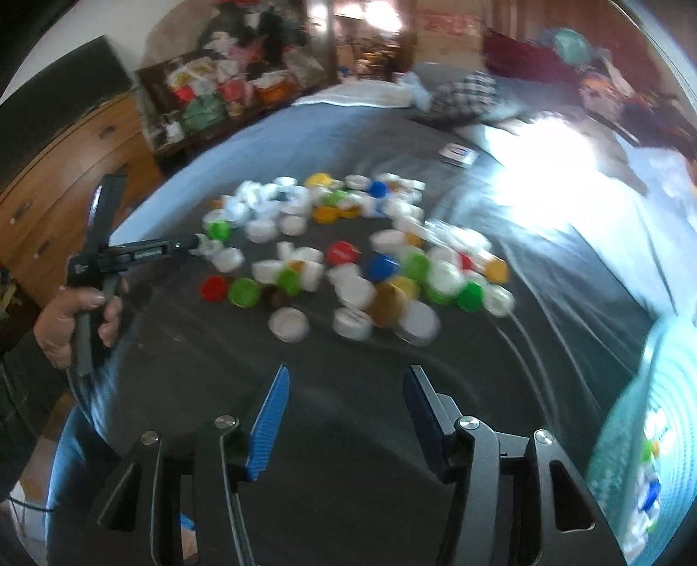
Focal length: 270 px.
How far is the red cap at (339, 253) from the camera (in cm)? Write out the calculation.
Physical span ≈ 3.6 cm
Opposite edges: (325, 256), (358, 251)
Span in pixels = √((358 − 325)² + (256 − 251)²) = 33 px
Depth = focal length × physical span ÷ span in pixels = 270 × 3.6 ÷ 33 = 29.5 cm
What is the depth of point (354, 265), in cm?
26.7
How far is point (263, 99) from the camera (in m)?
1.19
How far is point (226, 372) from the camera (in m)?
0.21
